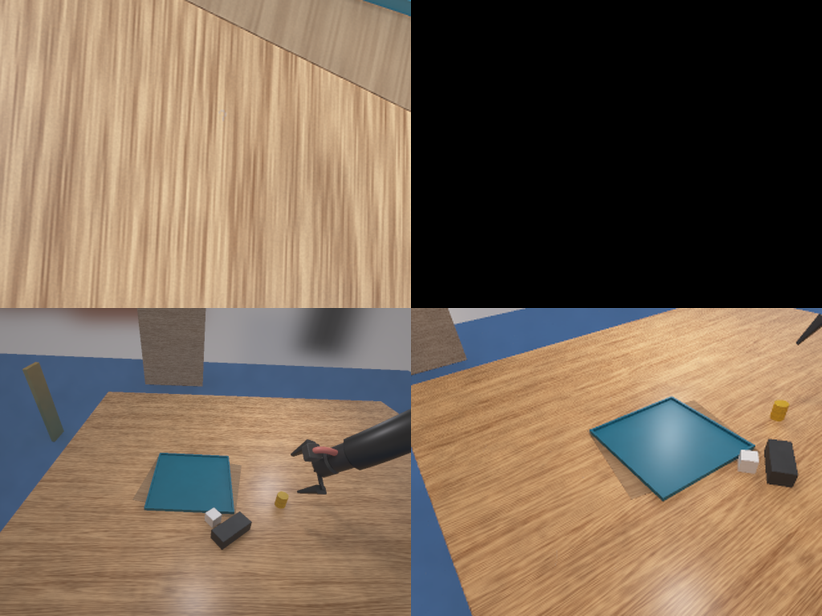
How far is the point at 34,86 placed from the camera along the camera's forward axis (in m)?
0.266

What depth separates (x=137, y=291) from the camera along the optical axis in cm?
27.0

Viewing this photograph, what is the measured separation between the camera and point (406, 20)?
33.8 cm

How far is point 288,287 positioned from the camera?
295 millimetres

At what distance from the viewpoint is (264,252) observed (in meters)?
0.293

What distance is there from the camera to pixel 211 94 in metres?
0.294
